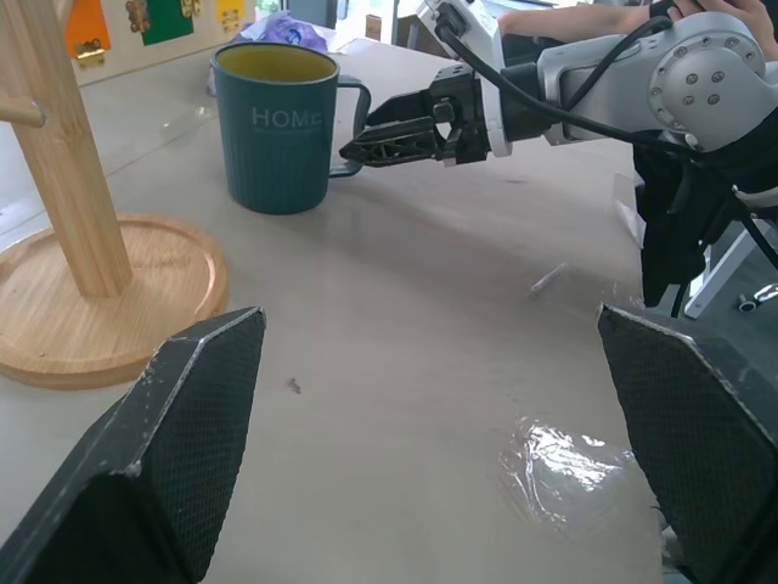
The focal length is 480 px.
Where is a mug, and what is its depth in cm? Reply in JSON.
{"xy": [278, 123], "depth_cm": 27.3}
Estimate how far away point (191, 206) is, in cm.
31.8
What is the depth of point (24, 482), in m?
0.173
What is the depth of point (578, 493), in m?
0.204
